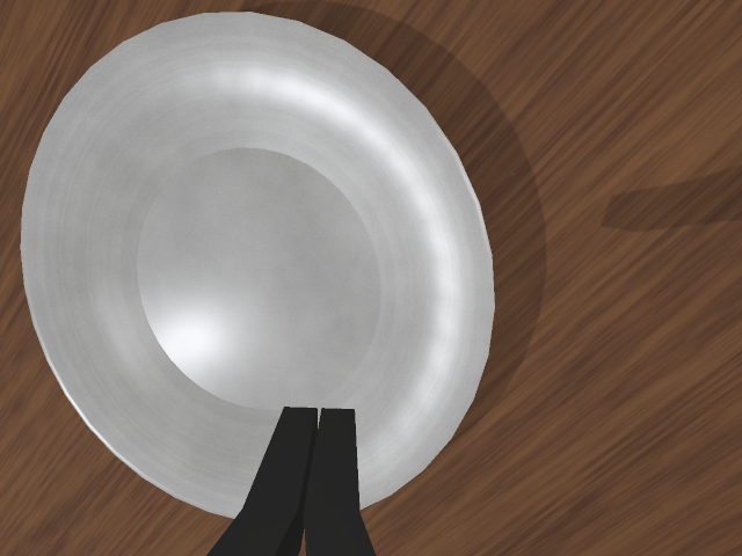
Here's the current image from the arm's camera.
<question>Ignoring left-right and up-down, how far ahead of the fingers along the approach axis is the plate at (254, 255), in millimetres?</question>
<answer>110</answer>
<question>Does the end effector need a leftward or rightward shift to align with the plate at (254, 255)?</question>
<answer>left</answer>
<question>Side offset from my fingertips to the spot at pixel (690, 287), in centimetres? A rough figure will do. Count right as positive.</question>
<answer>+13</answer>
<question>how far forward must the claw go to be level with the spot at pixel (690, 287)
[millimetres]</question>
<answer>74</answer>
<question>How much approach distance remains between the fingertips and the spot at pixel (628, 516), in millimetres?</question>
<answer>53</answer>
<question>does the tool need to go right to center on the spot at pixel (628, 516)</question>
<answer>yes</answer>
